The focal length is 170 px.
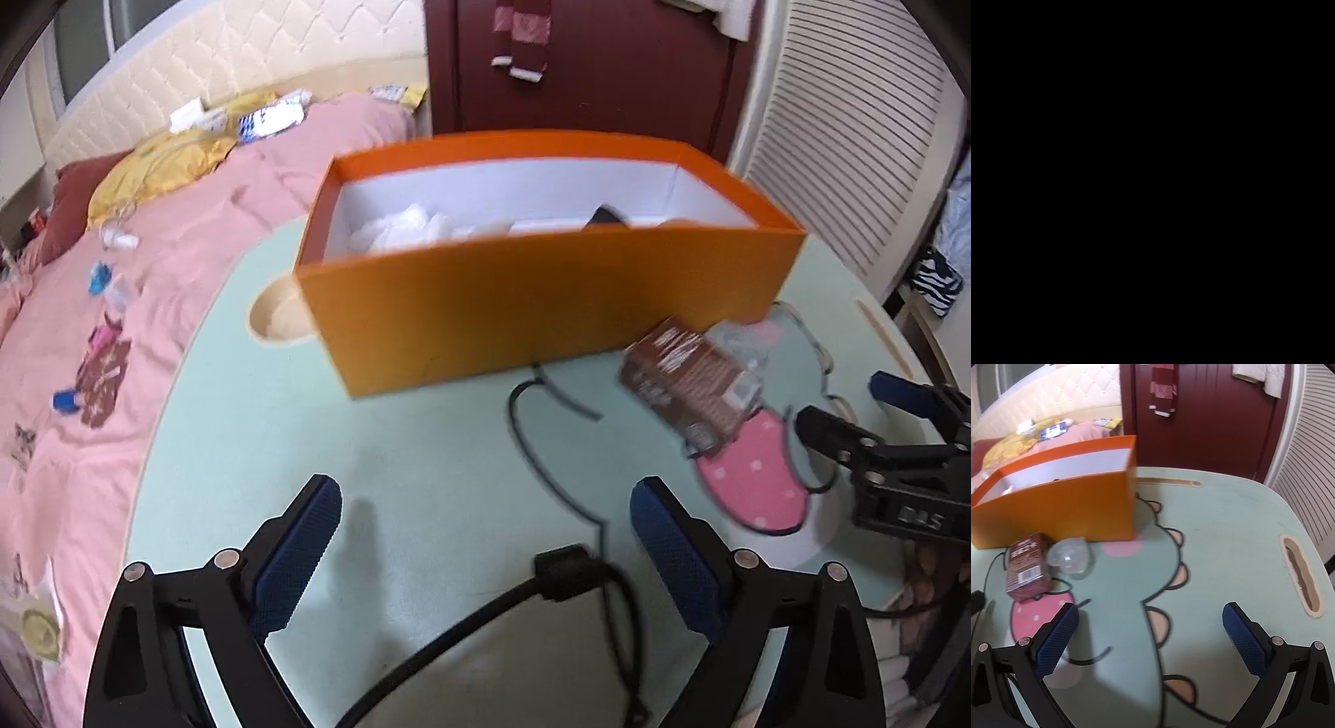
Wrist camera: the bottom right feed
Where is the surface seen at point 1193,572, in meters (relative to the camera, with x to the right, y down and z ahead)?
(0.033, 0.021, 0.137)

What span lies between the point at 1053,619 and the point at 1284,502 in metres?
0.33

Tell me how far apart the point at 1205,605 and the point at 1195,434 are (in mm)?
859

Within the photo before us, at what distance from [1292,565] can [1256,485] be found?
16.5 centimetres

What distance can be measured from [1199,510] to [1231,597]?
10.7 centimetres

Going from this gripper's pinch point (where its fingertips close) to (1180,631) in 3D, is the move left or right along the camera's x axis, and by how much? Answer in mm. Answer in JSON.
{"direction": "right", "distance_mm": 20}

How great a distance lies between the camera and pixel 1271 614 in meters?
0.11

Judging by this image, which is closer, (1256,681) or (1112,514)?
(1256,681)

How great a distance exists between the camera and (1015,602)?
111 mm

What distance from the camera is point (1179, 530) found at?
16.9cm

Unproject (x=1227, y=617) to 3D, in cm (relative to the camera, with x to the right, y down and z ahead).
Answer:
(5.0, 4.7, 10.0)

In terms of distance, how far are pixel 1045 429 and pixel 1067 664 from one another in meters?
1.04

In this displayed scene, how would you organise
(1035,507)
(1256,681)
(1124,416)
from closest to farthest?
(1256,681)
(1035,507)
(1124,416)

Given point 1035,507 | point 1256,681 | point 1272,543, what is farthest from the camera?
point 1272,543

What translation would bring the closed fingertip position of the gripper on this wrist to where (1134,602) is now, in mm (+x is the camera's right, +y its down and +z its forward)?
(-13, -2, -7)

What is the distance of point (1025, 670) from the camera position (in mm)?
40

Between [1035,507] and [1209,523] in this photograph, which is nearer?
[1035,507]

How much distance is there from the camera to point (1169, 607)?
0.386 ft

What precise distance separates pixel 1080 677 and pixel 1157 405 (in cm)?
86.0

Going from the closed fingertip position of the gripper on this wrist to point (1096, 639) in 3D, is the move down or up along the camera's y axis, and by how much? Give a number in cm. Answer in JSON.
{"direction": "down", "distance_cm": 2.1}

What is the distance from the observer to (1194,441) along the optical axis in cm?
74.1

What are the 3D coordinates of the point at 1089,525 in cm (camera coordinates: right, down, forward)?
(-5.5, -1.8, 14.4)

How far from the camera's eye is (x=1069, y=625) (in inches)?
3.66

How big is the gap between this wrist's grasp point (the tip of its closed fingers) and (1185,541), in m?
0.07

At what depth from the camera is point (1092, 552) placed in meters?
0.15

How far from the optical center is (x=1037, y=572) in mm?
110

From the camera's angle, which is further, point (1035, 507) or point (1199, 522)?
point (1199, 522)
